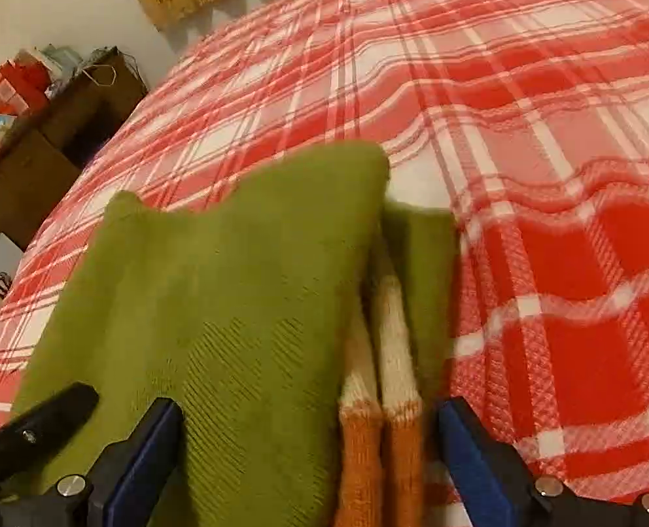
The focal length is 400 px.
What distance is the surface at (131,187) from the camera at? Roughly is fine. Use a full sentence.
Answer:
From the viewpoint of this photo, the surface at (131,187) is 39 cm away.
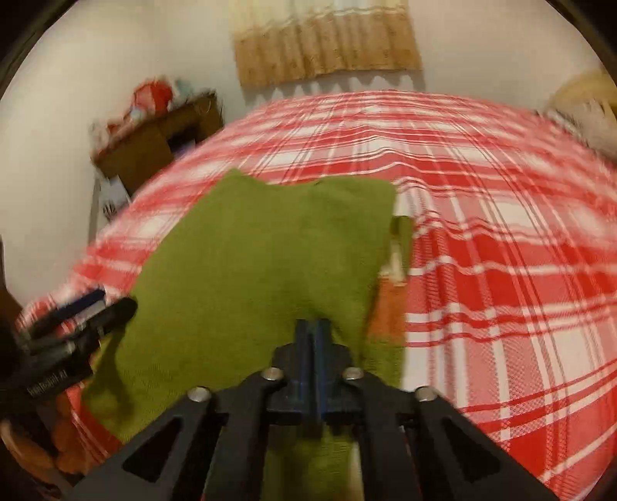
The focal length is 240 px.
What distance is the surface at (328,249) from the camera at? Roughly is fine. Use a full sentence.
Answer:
From the viewpoint of this photo, the surface at (328,249) is 16 cm away.
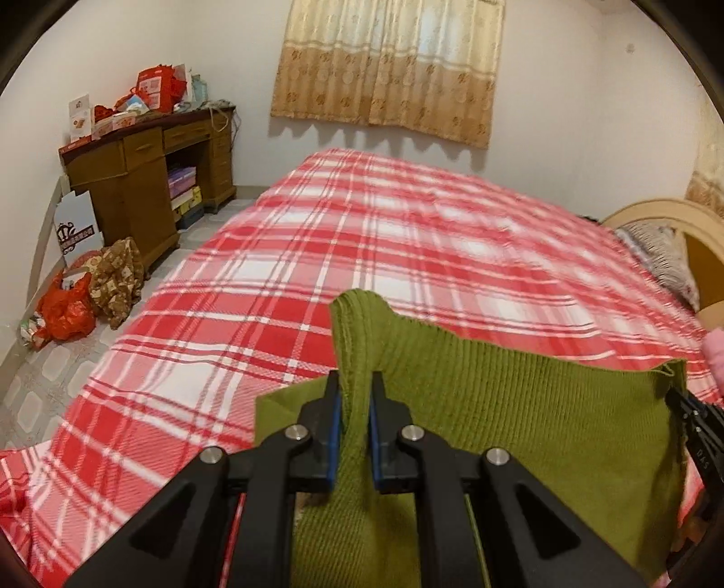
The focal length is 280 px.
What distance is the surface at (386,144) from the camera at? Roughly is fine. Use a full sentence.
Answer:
From the viewpoint of this photo, the surface at (386,144) is 173 cm away.
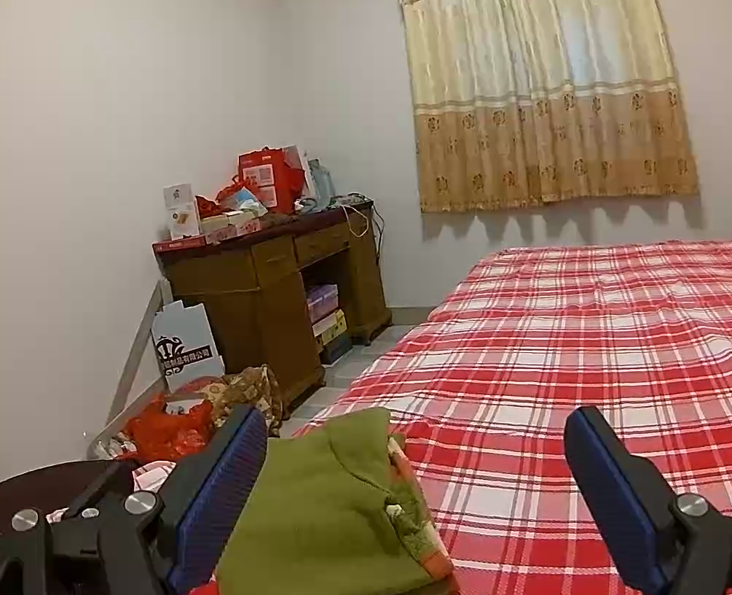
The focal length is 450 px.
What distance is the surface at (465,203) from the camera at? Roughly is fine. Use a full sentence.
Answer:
From the viewpoint of this photo, the surface at (465,203) is 239 cm away.
